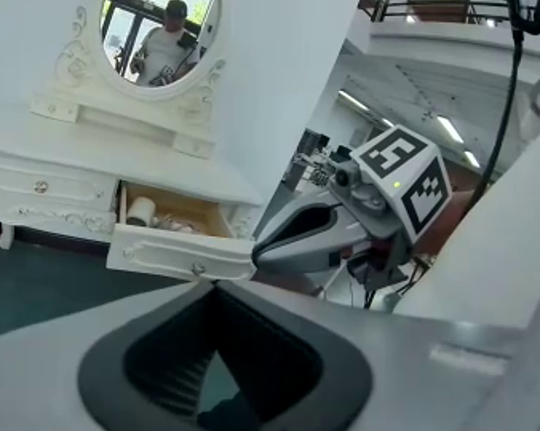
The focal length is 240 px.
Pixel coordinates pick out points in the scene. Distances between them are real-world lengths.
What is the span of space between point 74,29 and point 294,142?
1222mm

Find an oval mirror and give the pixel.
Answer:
[163,18]

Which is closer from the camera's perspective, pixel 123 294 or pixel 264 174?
pixel 123 294

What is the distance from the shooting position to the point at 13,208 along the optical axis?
1.433ft

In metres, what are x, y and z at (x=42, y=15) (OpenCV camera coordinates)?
(-0.775, -0.698, 0.415)

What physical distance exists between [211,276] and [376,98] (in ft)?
20.58

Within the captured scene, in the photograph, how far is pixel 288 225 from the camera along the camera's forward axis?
258mm

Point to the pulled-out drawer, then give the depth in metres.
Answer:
(170, 253), 0.521 metres

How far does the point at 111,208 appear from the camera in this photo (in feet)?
2.04

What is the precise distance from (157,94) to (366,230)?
946mm

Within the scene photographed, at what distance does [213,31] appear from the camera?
0.81 meters

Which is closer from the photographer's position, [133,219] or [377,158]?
[377,158]

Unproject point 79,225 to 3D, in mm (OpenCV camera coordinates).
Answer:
(-572, 56, 596)

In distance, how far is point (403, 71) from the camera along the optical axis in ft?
11.62

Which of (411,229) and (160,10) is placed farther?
(160,10)

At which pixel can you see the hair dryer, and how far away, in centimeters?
(141, 214), 57.3 centimeters

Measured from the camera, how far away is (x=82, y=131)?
62.6cm

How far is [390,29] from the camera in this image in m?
2.64

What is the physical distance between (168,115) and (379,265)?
95.1cm

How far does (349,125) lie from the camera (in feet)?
20.64
